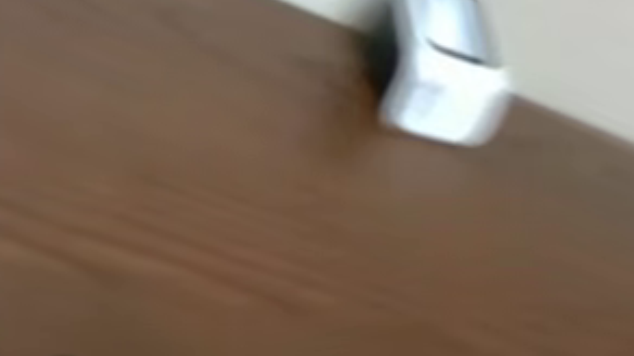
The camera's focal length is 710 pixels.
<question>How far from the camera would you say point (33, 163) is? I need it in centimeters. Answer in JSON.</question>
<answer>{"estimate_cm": 35.0}</answer>
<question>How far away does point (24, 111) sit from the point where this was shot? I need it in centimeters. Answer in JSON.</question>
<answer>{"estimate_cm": 37.5}</answer>
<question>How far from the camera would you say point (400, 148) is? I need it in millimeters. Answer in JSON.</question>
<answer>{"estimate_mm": 514}</answer>
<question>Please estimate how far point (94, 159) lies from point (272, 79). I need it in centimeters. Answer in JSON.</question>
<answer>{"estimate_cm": 16.7}</answer>
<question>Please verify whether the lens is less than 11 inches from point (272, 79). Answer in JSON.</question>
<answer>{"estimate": false}</answer>
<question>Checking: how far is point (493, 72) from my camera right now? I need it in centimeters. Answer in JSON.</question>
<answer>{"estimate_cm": 52.3}</answer>
